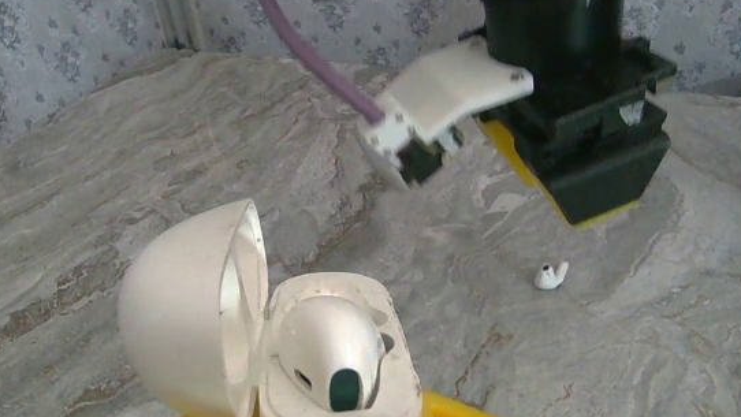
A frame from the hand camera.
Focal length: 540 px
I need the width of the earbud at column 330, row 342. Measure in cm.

1.3 cm

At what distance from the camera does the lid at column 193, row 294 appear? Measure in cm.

5.9 cm

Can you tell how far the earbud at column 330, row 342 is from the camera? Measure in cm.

6.1 cm

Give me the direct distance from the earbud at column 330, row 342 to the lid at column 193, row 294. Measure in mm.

16 mm

